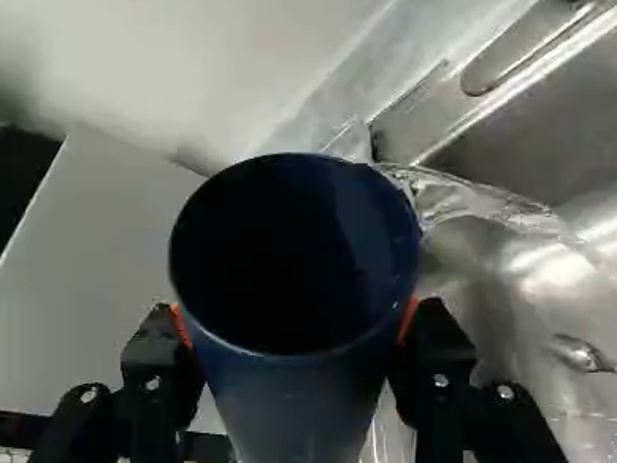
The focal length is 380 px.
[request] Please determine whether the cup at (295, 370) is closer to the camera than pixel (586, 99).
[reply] yes
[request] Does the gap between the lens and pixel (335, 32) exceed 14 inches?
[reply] yes
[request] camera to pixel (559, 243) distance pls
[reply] about 0.465 meters
